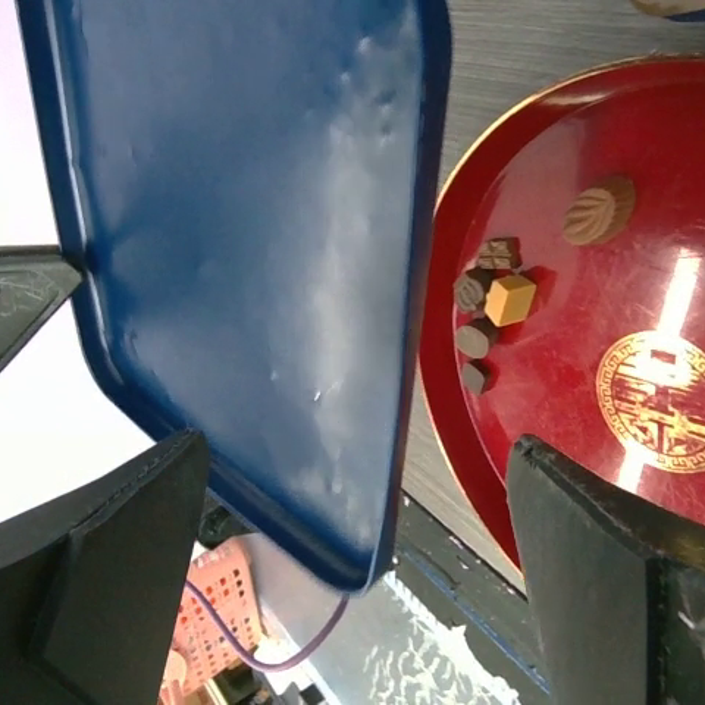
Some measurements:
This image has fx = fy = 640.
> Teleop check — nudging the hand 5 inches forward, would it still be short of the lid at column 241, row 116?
No.
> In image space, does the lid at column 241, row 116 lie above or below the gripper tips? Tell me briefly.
The lid at column 241, row 116 appears above the gripper tips in the picture.
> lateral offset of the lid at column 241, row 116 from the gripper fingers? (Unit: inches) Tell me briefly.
Should be 1 inch to the left.
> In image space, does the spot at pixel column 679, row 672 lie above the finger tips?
No.
